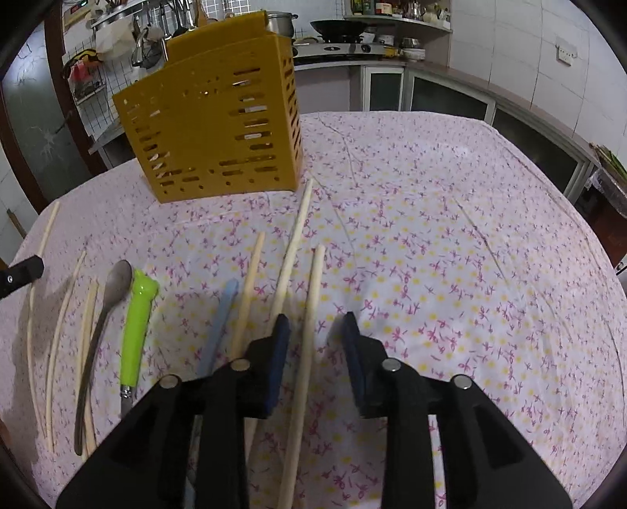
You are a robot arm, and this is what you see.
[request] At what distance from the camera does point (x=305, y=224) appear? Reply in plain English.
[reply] Roughly 173 millimeters.
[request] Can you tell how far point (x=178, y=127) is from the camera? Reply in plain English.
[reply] Somewhere near 152 millimeters.
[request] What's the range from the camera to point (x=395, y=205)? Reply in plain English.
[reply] Looks like 179 millimeters.
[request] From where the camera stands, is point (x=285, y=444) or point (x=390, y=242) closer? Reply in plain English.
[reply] Point (x=285, y=444) is nearer.
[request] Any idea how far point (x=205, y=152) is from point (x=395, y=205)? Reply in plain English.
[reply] They're about 161 millimeters apart.
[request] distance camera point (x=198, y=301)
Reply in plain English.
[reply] Somewhere near 140 millimeters.
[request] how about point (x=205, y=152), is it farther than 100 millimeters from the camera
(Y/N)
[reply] Y
